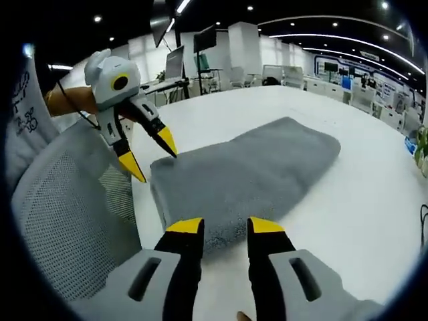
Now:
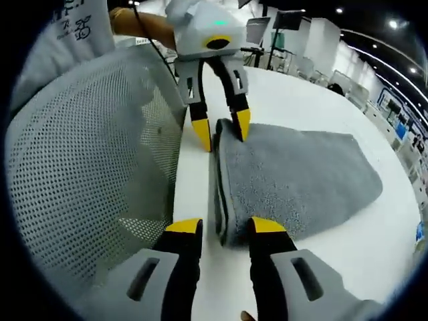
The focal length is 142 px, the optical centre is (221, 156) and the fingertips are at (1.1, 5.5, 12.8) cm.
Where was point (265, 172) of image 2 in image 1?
[199, 192]
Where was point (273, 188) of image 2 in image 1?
[209, 202]
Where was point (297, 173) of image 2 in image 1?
[231, 179]
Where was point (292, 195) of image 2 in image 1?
[230, 201]
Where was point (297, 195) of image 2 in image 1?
[236, 198]
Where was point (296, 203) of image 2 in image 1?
[236, 205]
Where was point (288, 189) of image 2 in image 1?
[225, 197]
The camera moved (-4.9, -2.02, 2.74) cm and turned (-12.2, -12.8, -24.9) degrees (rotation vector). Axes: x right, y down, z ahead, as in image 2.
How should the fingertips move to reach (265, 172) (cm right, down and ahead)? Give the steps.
Same point in image 1: (199, 192)
Lens distortion: small
Without the rotation = (199, 192) rotated by (12.2, 12.8, 24.9) degrees = (224, 156)
Parallax in x = 224 - 265 = -41 px
Pixels from centre = 224 - 221 = 3 px
Depth = (focal length × move right - pixels from centre × move ahead) / parallax = (142 × (-4.9) - 3 × 2.74) / (-41) = (-695.8 - 8.22) / (-41) = -704.02 / (-41) = 17.2 cm
Right of the camera ≈ 5.5 cm
Down from the camera ≈ 2.0 cm
Offset = (right, down, depth) - fingertips = (5.5, 2.0, 17.2) - (1.1, 5.5, 12.8) = (4.4, -3.5, 4.4) cm
Between the fingers? no
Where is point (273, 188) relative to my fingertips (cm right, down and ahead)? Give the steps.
Same point in image 1: (209, 202)
Lens distortion: too large to triangulate
Depth by eye ≈ 15.2 cm
Right of the camera ≈ 5.9 cm
Down from the camera ≈ 3.7 cm
Offset = (right, down, depth) - fingertips = (5.9, 3.7, 15.2) - (1.1, 5.5, 12.8) = (4.8, -1.8, 2.4) cm
Between the fingers? no
